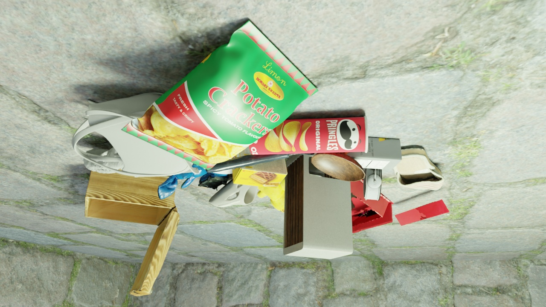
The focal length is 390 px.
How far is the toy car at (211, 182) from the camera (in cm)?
104.7
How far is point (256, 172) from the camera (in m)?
0.829
